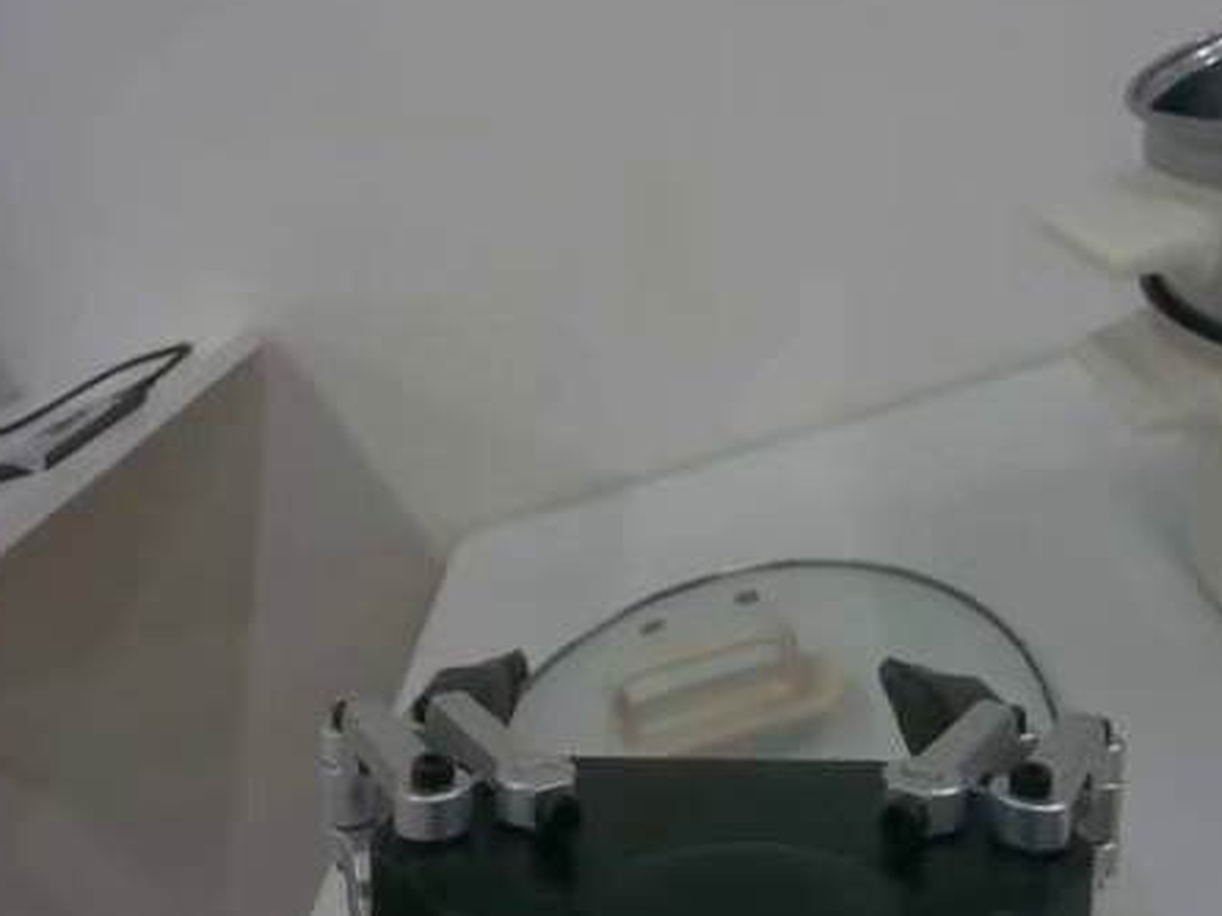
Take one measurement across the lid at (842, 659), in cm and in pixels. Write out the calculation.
True size ~ 25.4 cm
Edges: (553, 659), (1030, 659)
Size in pixels = 1030 - 553 = 477 px
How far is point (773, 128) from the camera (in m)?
0.583
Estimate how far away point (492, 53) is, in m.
0.570
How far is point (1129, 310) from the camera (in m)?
0.626
